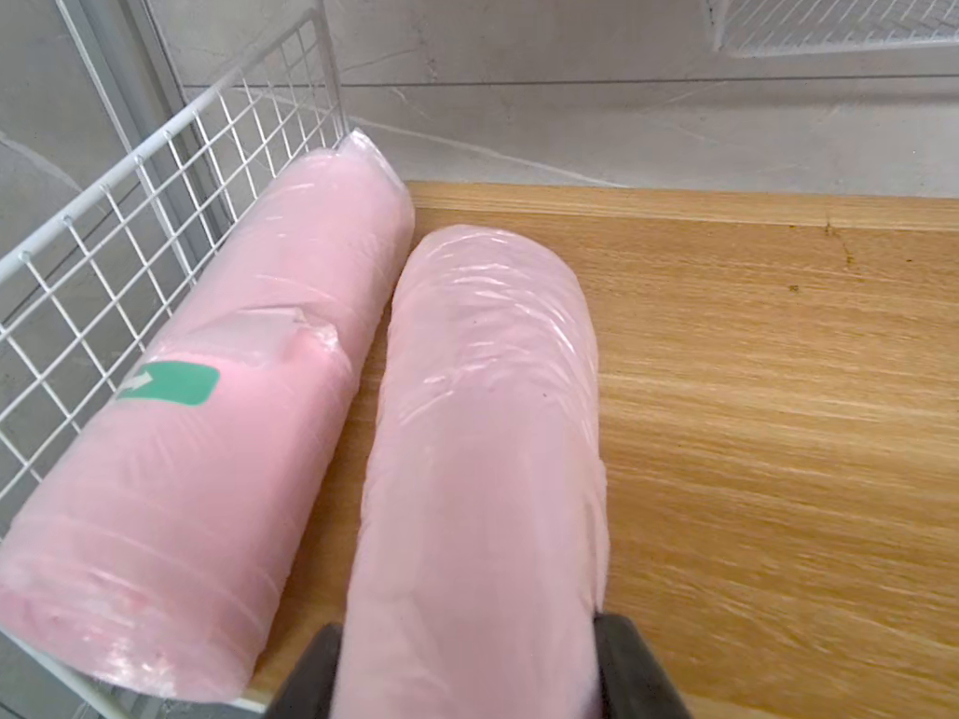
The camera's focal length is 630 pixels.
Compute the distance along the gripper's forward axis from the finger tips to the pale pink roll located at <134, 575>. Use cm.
About 1.6 cm
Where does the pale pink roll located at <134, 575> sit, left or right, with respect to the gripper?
Left
